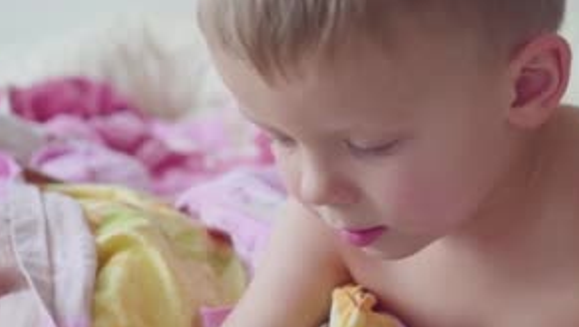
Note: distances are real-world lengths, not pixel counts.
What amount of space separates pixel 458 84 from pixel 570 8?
5.74 ft

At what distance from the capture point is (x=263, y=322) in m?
1.01

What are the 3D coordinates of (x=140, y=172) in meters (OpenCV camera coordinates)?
(-0.19, 0.01, 1.70)

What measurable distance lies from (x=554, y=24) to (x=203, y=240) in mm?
509

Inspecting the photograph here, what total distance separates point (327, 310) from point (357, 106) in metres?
0.31

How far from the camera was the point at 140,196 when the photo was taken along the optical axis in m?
1.39

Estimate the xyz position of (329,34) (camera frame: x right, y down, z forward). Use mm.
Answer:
(23, -72, 763)

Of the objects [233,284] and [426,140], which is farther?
[233,284]

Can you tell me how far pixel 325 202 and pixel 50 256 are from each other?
16.8 inches

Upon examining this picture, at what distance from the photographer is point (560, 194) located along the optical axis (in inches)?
36.3

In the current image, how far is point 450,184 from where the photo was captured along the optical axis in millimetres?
833

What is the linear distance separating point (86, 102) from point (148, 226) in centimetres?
97

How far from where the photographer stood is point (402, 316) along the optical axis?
1.03 meters

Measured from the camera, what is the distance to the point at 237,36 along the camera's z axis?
31.0 inches

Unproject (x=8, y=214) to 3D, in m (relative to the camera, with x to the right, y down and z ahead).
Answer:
(-0.25, 0.05, 1.23)

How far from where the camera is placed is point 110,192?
140 cm

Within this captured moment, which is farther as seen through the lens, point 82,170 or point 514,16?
point 82,170

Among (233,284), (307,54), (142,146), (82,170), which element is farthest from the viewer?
(142,146)

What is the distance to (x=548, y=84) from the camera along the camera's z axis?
2.81 ft

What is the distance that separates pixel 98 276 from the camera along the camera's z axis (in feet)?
3.72

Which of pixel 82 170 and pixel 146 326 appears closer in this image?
pixel 146 326

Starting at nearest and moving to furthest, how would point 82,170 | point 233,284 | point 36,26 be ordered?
1. point 233,284
2. point 82,170
3. point 36,26

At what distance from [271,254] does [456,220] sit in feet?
0.73
